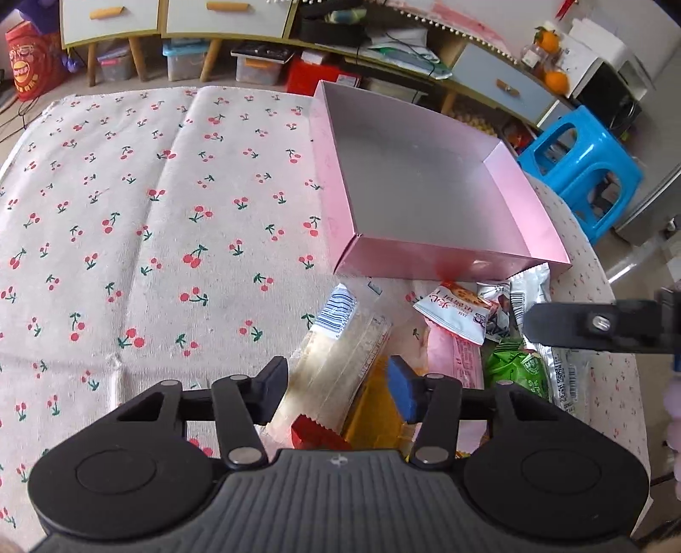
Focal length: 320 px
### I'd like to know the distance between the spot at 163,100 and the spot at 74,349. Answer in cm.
I'd say 25.7 centimetres.

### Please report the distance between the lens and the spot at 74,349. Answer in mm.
Roughly 134 millimetres from the viewpoint.

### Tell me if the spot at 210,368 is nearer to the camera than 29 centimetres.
yes

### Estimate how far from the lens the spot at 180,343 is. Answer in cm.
That's 16.0 centimetres.

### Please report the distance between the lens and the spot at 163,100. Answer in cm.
Around 24.7 centimetres.

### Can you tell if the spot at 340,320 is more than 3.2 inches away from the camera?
yes

